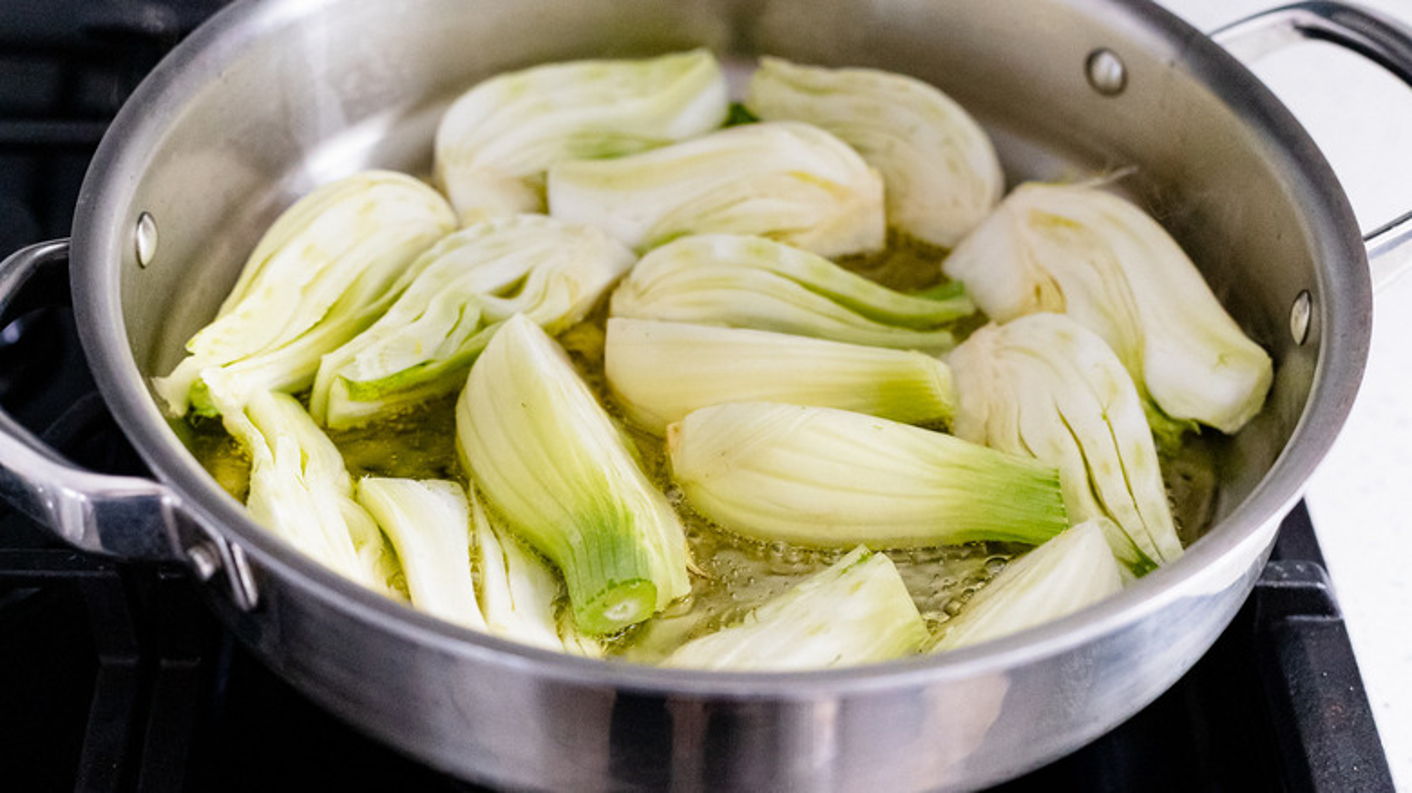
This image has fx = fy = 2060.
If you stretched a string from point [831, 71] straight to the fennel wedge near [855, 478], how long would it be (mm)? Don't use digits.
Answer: one hundred fifty-nine millimetres
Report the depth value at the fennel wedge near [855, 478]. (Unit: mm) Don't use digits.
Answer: four hundred sixty-eight millimetres
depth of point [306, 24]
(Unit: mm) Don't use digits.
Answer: five hundred thirty-seven millimetres
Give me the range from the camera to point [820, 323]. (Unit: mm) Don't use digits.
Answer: five hundred twenty-two millimetres
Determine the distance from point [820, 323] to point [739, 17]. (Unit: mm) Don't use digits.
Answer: one hundred twenty-one millimetres
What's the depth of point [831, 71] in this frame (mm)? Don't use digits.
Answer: five hundred eighty-two millimetres
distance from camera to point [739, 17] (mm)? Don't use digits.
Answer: five hundred ninety-nine millimetres
